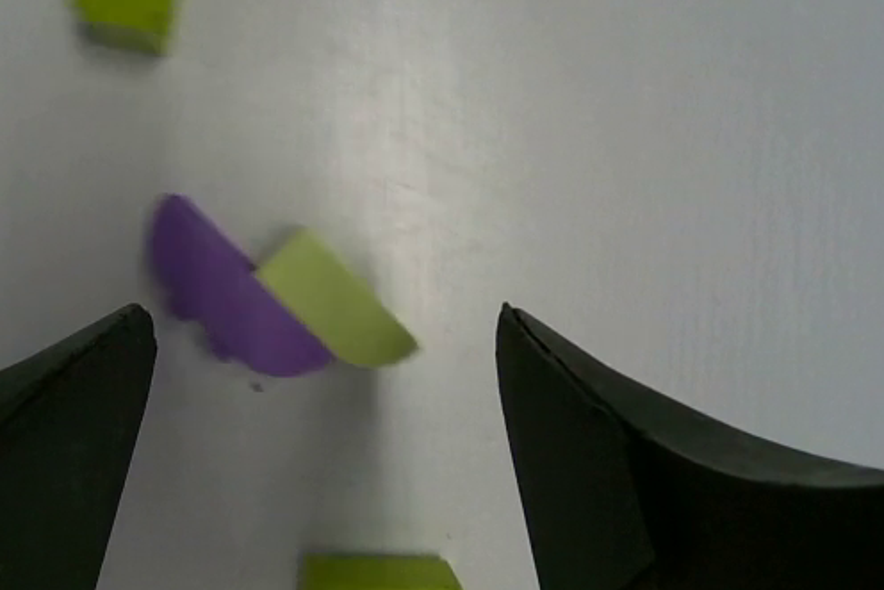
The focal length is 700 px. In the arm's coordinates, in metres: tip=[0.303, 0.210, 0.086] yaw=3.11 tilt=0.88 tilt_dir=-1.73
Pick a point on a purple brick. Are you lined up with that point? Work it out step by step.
Purple brick: pixel (216, 286)
Spot straight below the gripper: (305, 304)
Gap right in the picture: about -0.023 m
Gap up in the picture: about 0.005 m
Picture right, in the arm's axes = (cos(yaw), sin(yaw)) = (cos(3.11), sin(3.11)) = (-1.000, 0.032)
Picture up, in the arm's axes = (-sin(yaw), cos(yaw)) = (-0.032, -1.000)
Move = gap right * picture right + gap up * picture up = -0.023 * (-1.000, 0.032) + 0.005 * (-0.032, -1.000) = (0.023, -0.006) m
Target = tip + move = (0.303, 0.210) + (0.023, -0.006) = (0.326, 0.204) m
Length of the move = sqrt(0.023^2 + (-0.006)^2) = 0.024 m
Lined up (within 0.02 m)? 0.024 >= 0.02, so no
